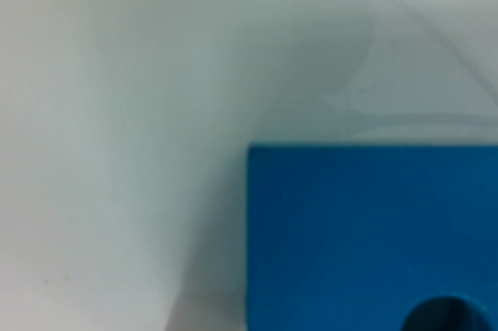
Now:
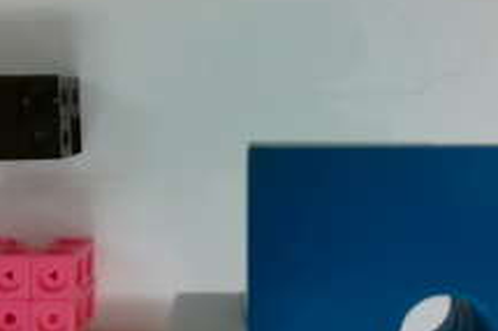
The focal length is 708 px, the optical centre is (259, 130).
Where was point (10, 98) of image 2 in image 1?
out of view
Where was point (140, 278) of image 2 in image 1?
out of view
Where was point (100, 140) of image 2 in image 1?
out of view
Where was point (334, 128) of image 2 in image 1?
[371, 119]
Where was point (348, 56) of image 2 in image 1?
out of view
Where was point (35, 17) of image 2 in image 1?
out of view
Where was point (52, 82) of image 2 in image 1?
out of view
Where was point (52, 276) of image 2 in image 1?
out of view
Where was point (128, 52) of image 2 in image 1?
out of view
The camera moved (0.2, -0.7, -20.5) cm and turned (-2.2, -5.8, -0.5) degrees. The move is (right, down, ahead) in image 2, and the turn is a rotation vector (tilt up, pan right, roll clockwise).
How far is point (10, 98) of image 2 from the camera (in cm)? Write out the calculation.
Same point in image 1: out of view, so can't triangulate
Estimated depth ≈ 31.9 cm
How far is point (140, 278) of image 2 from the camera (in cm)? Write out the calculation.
Same point in image 1: out of view, so can't triangulate
Estimated depth ≈ 35.9 cm
